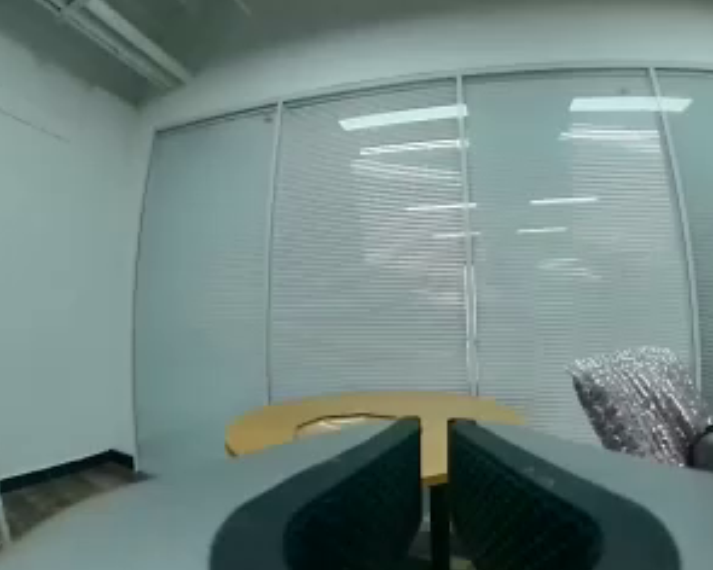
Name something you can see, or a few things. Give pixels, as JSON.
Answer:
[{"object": "table", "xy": [346, 423]}]

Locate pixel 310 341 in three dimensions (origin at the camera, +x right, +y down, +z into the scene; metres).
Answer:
(-0.242, 0.297, 1.930)

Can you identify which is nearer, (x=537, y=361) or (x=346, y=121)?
(x=537, y=361)

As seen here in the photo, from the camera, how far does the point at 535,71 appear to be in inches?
63.96

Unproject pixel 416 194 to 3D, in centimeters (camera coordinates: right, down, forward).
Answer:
(30.3, -46.5, 180.7)

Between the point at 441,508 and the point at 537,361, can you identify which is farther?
the point at 537,361

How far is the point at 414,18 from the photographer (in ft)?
6.21

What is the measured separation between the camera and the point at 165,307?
7.495ft

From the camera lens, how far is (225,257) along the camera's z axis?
2.15 m

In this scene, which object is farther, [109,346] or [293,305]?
[109,346]

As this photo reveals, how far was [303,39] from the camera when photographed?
7.032ft

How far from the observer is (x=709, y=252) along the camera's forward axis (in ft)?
4.20

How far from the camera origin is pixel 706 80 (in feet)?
4.16

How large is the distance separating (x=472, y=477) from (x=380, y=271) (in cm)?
174.6

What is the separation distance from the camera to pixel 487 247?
1669mm

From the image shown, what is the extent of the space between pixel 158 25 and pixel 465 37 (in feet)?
8.00

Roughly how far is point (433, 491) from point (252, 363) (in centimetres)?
117.8

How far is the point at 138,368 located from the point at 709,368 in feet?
10.81
